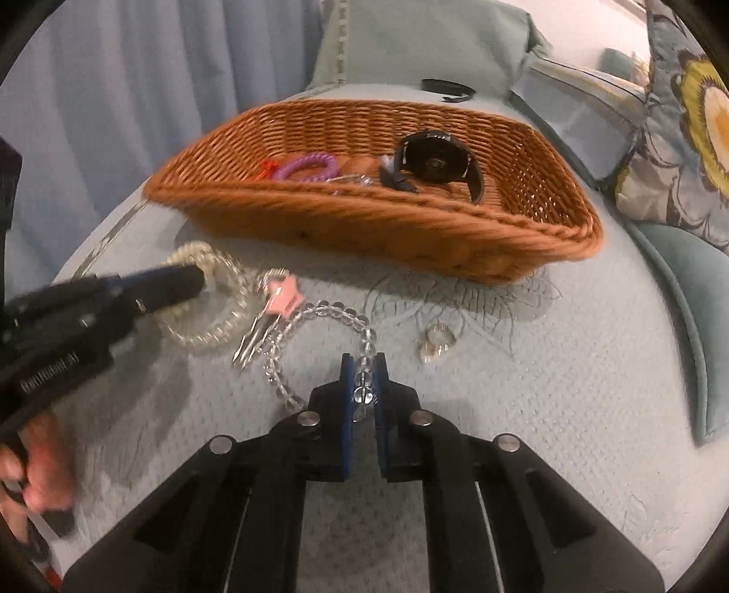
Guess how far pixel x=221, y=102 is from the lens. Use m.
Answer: 0.549 metres
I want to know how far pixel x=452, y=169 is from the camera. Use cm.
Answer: 17.7 centimetres
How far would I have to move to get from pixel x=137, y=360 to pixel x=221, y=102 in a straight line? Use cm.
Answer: 73.6 centimetres
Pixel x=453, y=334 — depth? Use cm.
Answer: 13.9 centimetres
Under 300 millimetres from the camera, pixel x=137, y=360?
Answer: yes
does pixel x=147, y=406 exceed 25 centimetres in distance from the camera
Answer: no
